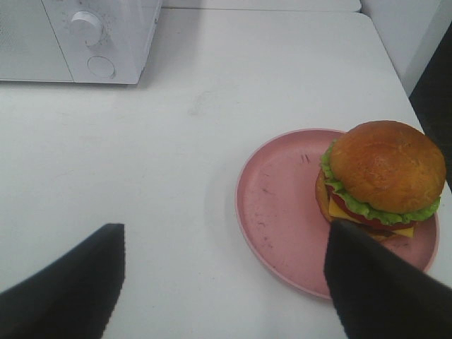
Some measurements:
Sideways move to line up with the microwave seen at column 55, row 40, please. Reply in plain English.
Approximately 8.3 inches to the left.
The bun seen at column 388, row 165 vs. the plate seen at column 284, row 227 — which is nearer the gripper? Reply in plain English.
It's the bun that's closer.
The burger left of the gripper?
no
